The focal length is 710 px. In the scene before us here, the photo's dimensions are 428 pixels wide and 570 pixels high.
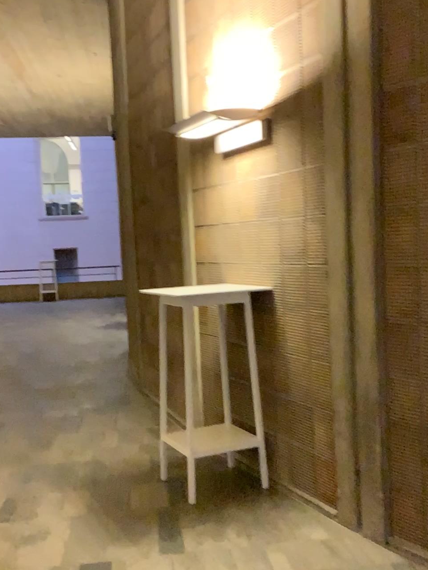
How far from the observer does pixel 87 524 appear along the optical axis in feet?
11.9

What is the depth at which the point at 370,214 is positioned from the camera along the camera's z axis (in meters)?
3.21

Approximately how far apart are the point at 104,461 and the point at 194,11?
9.90 feet

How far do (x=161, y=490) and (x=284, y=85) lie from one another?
2.32 meters

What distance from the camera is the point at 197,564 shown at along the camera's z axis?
10.3ft

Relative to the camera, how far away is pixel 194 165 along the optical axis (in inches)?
195

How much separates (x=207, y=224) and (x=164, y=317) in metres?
0.84

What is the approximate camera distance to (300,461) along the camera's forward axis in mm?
3837

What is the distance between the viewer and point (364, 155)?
10.5ft

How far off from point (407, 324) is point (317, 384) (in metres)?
0.71

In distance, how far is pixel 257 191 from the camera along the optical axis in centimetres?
409

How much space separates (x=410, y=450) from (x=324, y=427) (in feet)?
1.87

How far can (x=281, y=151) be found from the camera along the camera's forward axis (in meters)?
3.82

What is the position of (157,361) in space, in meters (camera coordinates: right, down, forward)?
(-0.34, 0.46, 4.31)

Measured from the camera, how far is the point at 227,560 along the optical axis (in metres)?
3.15

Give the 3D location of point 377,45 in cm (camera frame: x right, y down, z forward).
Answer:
(71, -104, 310)

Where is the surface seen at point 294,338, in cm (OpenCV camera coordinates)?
(43, 28, 380)
